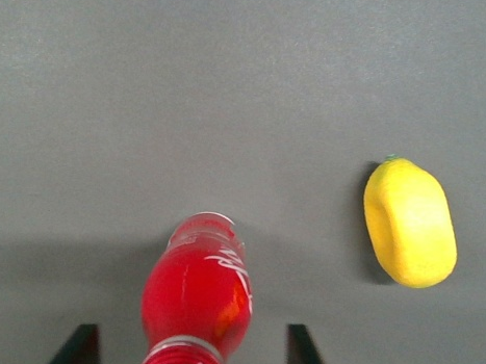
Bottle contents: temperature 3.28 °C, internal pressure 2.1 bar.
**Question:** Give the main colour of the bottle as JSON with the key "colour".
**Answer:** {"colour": "red"}

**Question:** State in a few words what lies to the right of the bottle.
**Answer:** a yellow fruit-like object

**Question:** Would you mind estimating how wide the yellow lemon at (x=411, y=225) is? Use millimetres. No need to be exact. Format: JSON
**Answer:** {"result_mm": 52}

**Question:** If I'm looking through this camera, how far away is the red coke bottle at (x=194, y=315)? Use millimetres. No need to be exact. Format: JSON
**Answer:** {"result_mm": 144}

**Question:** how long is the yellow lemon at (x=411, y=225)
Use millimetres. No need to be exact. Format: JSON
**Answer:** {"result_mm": 87}

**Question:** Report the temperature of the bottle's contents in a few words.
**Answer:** 3.28 °C

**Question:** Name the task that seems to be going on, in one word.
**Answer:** grasping

